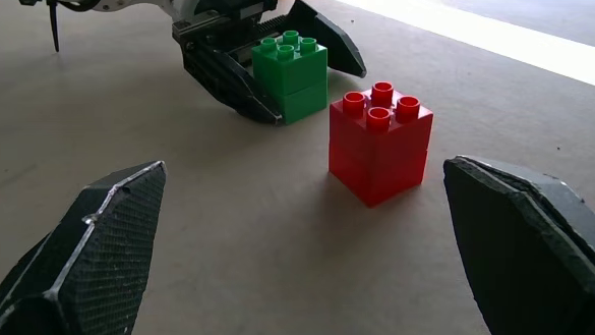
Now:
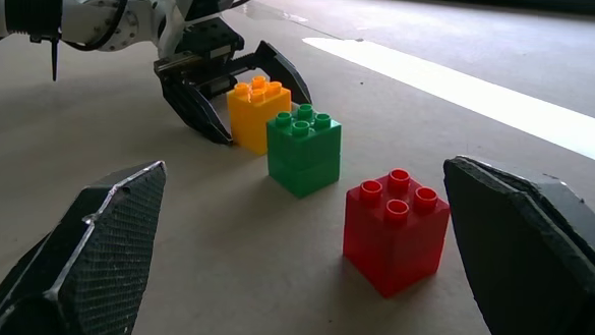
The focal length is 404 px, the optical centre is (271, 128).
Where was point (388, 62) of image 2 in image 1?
[379, 1]
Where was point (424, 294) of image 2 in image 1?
[408, 202]
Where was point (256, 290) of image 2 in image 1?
[243, 205]
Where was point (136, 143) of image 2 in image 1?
[125, 82]
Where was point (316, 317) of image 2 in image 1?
[301, 225]
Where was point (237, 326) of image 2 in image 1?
[224, 235]
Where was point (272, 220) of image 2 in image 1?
[259, 144]
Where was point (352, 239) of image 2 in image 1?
[337, 154]
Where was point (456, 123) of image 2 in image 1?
[446, 53]
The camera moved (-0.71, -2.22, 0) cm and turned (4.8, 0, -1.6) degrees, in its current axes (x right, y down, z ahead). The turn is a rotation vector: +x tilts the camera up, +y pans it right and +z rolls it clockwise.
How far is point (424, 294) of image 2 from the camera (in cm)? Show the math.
In image 1: (408, 202)
Lens distortion: small
With the camera's turn undone = (408, 202) rotated by (-4.8, 0, 1.6) degrees = (408, 242)
Parallax in y = 242 - 294 = -52 px
Pixels from centre = 242 - 128 = 114 px
Depth = (focal length * move down - pixels from centre * move ahead) / parallax = (404 * (-2.22) - 114 * 0) / (-52) = (-896.88 - 0) / (-52) = -896.88 / (-52) = 17.2 cm
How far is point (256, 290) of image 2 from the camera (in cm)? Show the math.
In image 1: (243, 205)
Lens distortion: small
With the camera's turn undone = (243, 205) rotated by (-4.8, 0, 1.6) degrees = (240, 240)
Parallax in y = 240 - 290 = -50 px
Pixels from centre = 240 - 128 = 112 px
Depth = (focal length * move down - pixels from centre * move ahead) / parallax = (404 * (-2.22) - 112 * 0) / (-50) = (-896.88 - 0) / (-50) = -896.88 / (-50) = 17.9 cm
